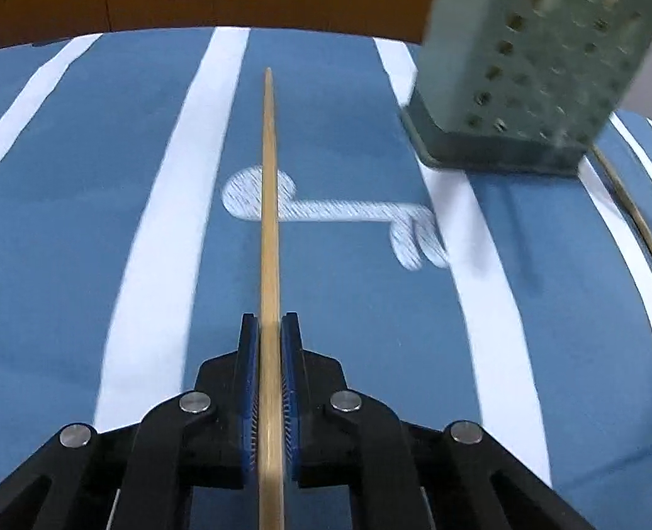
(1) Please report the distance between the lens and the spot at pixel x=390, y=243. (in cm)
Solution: Approximately 16.3 centimeters.
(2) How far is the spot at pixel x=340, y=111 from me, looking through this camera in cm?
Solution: Approximately 21.5 centimeters.
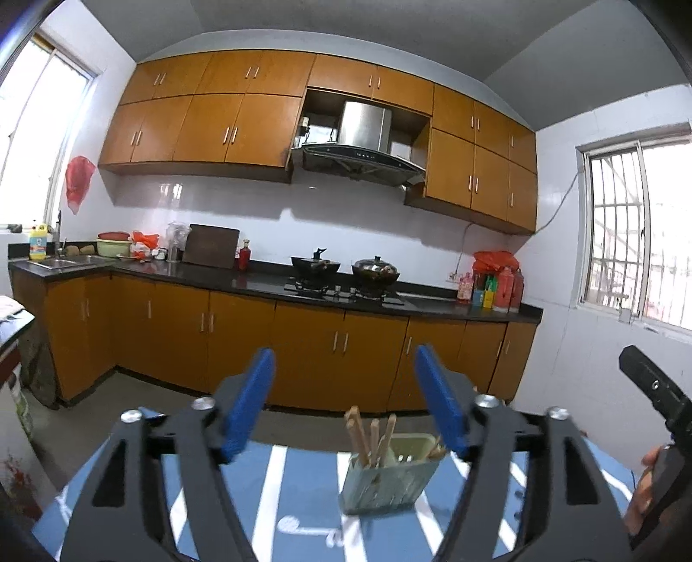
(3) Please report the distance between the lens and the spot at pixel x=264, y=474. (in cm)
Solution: Approximately 36.8 centimeters.
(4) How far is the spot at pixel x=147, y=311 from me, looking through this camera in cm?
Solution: Approximately 126.7 centimeters.
